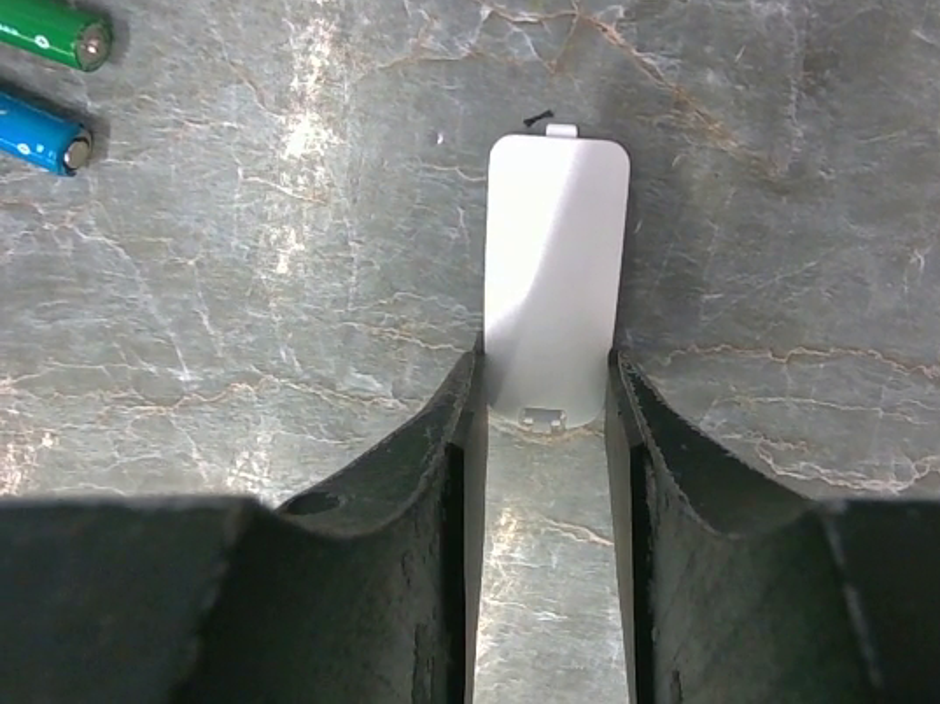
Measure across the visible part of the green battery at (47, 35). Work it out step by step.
Actual size: about 1.0 cm
Opposite edges: (40, 54), (60, 2)
Apparent size = sqrt((60 - 40)^2 + (54 - 2)^2) = 56 px
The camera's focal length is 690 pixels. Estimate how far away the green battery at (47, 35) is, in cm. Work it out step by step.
Distance = focal length * actual size / apparent size = 690 * 1.0 / 56 = 12.3 cm
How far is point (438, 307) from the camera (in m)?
0.148
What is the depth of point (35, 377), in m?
0.156
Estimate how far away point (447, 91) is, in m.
0.131
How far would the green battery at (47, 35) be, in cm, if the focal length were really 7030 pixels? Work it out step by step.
Distance = focal length * actual size / apparent size = 7030 * 1.0 / 56 = 125.5 cm
